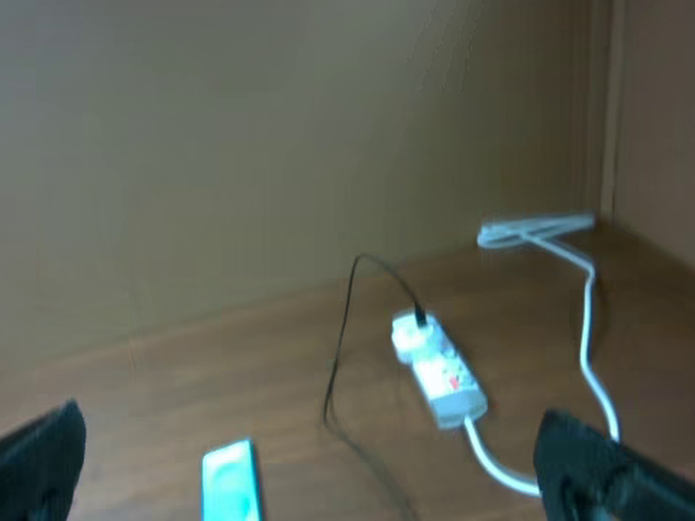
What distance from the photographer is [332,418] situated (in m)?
0.632

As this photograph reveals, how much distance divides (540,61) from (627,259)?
35.0 centimetres

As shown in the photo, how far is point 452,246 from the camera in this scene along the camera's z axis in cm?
92.8

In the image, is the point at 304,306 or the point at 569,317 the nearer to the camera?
the point at 569,317

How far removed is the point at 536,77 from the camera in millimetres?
797

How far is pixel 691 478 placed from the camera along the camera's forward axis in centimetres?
47.9

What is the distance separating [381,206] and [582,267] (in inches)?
13.66

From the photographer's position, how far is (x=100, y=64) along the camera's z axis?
67.7cm

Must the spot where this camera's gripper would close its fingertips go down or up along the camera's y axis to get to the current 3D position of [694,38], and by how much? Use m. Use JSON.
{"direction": "up", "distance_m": 0.315}

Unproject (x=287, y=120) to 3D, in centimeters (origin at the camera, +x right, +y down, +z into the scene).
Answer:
(-10.0, -22.9, 76.4)

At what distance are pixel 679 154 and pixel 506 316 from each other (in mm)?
331

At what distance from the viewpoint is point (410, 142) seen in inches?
32.12

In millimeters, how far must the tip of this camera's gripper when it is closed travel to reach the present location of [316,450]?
541

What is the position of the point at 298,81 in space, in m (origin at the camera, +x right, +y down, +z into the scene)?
(-0.078, -0.283, 0.739)

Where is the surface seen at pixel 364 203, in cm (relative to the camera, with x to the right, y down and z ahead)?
(2.8, -10.3, 85.5)

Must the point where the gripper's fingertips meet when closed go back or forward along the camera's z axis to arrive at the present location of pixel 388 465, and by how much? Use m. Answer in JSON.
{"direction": "forward", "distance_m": 0.461}

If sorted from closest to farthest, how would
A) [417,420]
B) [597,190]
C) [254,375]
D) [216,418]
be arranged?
[417,420]
[216,418]
[254,375]
[597,190]

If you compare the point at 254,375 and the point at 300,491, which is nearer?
the point at 300,491

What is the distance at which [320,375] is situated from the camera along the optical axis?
2.326ft

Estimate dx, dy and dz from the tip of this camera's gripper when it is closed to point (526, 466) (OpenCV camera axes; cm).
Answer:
(20.0, 18.8, 42.7)

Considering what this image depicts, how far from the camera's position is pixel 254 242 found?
0.856 meters

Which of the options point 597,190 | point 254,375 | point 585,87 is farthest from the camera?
point 597,190

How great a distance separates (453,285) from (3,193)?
0.782 meters

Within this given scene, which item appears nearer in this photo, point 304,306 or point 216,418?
point 216,418

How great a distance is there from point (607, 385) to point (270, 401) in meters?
0.441

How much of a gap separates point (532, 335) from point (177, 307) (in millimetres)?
629

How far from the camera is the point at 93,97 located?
0.696m
